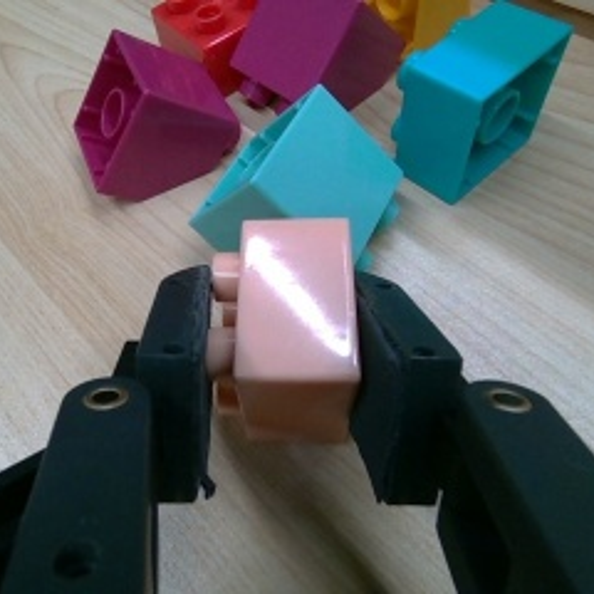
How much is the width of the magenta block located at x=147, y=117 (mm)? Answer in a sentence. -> The magenta block located at x=147, y=117 is approximately 44 mm in width.
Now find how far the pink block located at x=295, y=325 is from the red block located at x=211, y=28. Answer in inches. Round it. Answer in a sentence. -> In the real scene, the red block located at x=211, y=28 and the pink block located at x=295, y=325 are separated by 4 in, point to point.
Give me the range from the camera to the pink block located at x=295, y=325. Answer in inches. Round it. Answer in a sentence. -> The estimated depth of the pink block located at x=295, y=325 from the camera is 3 in.
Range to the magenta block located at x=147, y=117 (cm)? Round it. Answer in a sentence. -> The magenta block located at x=147, y=117 is at a depth of 13 cm.
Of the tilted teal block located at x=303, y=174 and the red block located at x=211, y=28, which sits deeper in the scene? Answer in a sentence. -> Of the tilted teal block located at x=303, y=174 and the red block located at x=211, y=28, the one farther from the camera is the red block.
